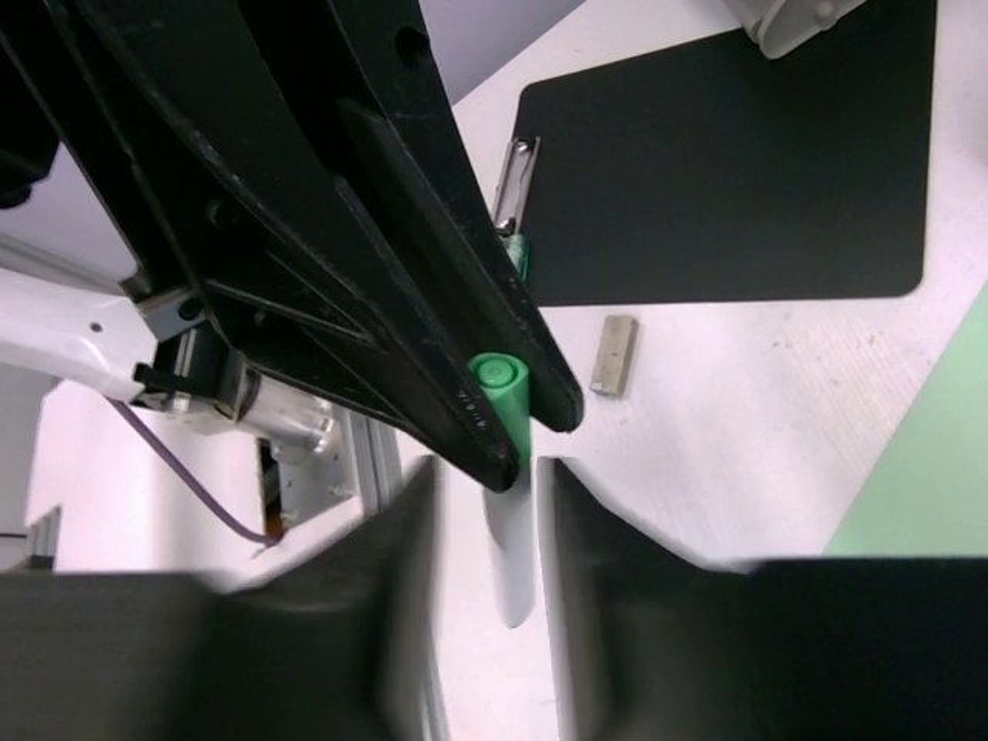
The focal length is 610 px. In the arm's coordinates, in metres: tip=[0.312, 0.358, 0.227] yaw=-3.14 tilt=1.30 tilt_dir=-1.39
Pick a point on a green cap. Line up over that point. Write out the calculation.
Green cap: pixel (502, 374)
Spot straight below the gripper: (493, 470)
Offset right in the picture ≈ 0.022 m
Offset up in the picture ≈ 0.009 m
Picture right, in the arm's axes = (cos(yaw), sin(yaw)) = (cos(-3.14), sin(-3.14)) = (-1.000, -0.002)
Picture up, in the arm's axes = (-sin(yaw), cos(yaw)) = (0.002, -1.000)
Move = offset right × picture right + offset up × picture up = 0.022 × (-1.000, -0.002) + 0.009 × (0.002, -1.000) = (-0.022, -0.009) m
New position = tip + move = (0.312, 0.358) + (-0.022, -0.009) = (0.290, 0.349) m
Distance to move = √((-0.022)² + (-0.009)²) = 0.024 m
Lined up to begin with (within 0.02 m)? 0.024 ≥ 0.02, so no
